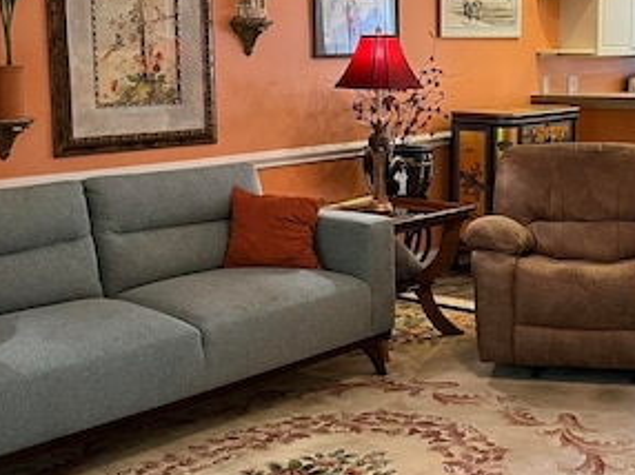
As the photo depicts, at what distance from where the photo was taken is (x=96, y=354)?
11.3ft

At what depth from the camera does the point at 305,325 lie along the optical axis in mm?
4036

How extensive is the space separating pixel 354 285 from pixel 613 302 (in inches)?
41.6

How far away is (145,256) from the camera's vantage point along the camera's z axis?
4.27m

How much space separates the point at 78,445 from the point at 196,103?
6.62 feet

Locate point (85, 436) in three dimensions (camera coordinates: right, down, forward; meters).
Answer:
(-0.74, 0.64, 3.46)

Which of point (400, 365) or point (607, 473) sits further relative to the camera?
point (400, 365)

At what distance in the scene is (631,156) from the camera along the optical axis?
176 inches

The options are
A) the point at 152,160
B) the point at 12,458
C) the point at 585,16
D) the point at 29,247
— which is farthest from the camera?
the point at 585,16

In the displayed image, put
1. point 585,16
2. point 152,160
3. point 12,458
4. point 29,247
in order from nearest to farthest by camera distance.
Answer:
point 12,458 < point 29,247 < point 152,160 < point 585,16

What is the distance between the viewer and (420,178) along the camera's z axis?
5.63m

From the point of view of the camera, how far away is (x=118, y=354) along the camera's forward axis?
3.48 m

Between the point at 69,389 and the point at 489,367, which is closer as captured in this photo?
the point at 69,389

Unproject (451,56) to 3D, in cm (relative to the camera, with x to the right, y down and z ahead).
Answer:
(84, -113, 632)

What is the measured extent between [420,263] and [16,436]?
2478mm

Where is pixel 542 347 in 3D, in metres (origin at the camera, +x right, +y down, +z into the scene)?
(0.93, 0.45, 4.21)

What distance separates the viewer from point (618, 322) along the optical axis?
161 inches

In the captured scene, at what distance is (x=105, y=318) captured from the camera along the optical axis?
3671mm

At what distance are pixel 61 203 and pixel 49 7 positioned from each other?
915mm

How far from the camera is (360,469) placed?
3.48 metres

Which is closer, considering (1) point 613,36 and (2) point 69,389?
(2) point 69,389

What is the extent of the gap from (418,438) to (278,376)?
628 millimetres

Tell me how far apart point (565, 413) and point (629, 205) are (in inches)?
41.8
